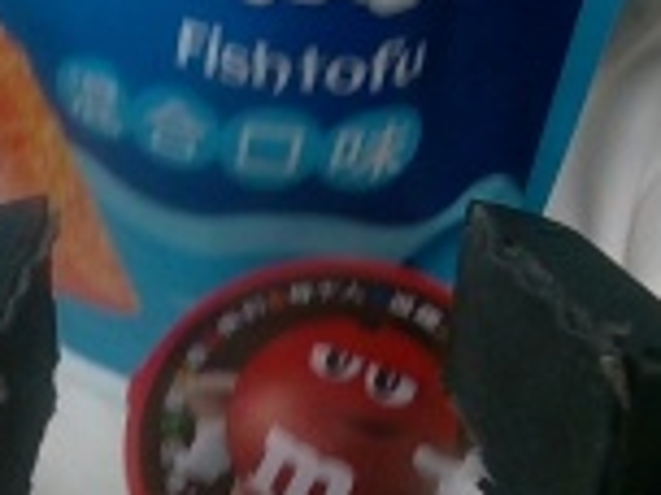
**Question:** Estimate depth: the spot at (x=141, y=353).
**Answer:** The z-distance from the camera to the spot at (x=141, y=353) is 21.3cm.

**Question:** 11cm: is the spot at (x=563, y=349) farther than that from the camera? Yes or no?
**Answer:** no

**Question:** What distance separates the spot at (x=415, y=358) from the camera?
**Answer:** Along the camera's viewing axis, the spot at (x=415, y=358) is 15.1cm out.

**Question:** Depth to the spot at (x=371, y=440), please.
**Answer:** Looking through the camera, the spot at (x=371, y=440) is about 14.2cm away.

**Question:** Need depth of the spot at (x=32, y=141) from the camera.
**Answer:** The distance between the lens and the spot at (x=32, y=141) is 16.8cm.

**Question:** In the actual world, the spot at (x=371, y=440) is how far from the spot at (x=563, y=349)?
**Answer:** In the real scene, the spot at (x=371, y=440) and the spot at (x=563, y=349) are separated by 6.3cm, point to point.

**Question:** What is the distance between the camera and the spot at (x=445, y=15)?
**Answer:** The spot at (x=445, y=15) is at a depth of 13.2cm.

